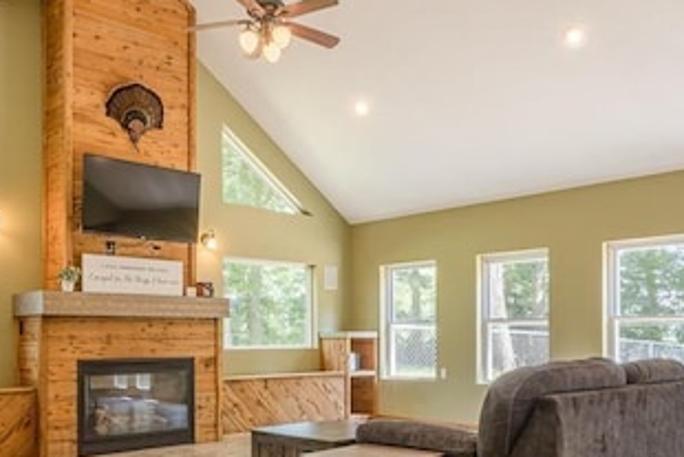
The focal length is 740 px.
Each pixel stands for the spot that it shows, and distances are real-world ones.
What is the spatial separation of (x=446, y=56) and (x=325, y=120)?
6.39ft

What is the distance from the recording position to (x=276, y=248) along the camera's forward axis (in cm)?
925

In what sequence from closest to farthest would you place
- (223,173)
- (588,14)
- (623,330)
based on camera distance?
(588,14), (623,330), (223,173)

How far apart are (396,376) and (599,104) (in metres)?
4.31

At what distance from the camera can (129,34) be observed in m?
7.48

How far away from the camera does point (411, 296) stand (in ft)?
31.3

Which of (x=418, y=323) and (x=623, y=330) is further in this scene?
(x=418, y=323)

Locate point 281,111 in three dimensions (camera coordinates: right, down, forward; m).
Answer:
(-0.72, -1.32, 8.81)

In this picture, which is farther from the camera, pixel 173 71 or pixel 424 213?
pixel 424 213

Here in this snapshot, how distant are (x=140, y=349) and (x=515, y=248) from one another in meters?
4.26

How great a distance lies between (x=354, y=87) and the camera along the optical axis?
7883 mm

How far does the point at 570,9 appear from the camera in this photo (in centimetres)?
602

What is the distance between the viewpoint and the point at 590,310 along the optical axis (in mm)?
7633

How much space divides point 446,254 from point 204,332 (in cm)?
321

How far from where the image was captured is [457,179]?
28.2ft

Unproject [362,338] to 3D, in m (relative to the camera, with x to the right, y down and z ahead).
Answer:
(0.27, 1.49, 9.68)

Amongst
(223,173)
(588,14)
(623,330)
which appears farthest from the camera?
(223,173)

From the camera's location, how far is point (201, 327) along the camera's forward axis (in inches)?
296

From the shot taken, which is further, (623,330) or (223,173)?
(223,173)

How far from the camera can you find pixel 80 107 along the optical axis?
7023 millimetres

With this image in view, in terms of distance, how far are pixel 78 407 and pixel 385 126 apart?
430 cm

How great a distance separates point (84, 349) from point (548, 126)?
15.9 ft

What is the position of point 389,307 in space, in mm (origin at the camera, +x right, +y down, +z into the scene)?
(620, 1075, 9717)
